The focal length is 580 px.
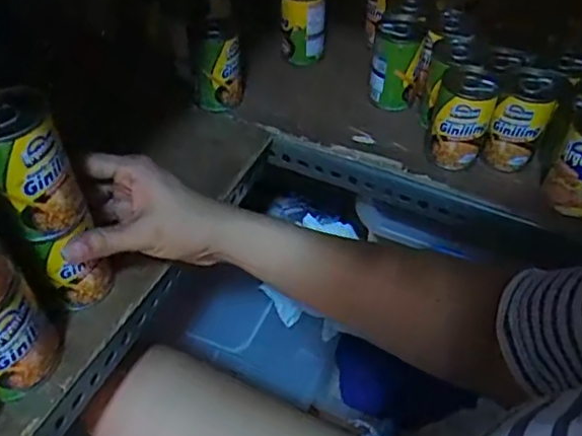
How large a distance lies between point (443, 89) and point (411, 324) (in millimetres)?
221

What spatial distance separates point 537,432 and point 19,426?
0.325m

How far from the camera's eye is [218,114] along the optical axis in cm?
61.8

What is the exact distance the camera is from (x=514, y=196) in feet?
1.725

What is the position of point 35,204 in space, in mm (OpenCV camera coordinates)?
(-159, -9, 362)

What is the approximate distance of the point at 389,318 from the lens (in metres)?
0.418

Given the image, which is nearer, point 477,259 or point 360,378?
point 477,259

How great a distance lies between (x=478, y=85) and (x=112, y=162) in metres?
0.320

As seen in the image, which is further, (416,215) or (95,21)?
(95,21)

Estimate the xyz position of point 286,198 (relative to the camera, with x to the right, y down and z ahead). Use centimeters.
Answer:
(-0.6, -2.8, 81.6)

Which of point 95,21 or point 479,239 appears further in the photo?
point 95,21

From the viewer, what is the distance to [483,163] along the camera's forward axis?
0.552 meters

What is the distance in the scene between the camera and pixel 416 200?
56.2cm

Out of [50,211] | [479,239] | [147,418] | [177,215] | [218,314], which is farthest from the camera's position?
[218,314]

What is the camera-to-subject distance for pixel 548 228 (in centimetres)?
51.3

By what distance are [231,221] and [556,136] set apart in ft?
1.039

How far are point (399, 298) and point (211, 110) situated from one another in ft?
1.036

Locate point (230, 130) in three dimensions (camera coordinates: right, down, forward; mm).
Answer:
(-65, -95, 623)

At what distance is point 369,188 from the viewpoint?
0.578 meters

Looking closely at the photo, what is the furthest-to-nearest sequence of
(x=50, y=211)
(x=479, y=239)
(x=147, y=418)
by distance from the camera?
(x=479, y=239) → (x=147, y=418) → (x=50, y=211)

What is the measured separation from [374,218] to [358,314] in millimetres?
205

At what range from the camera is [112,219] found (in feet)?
1.512

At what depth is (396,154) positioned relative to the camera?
56.2cm
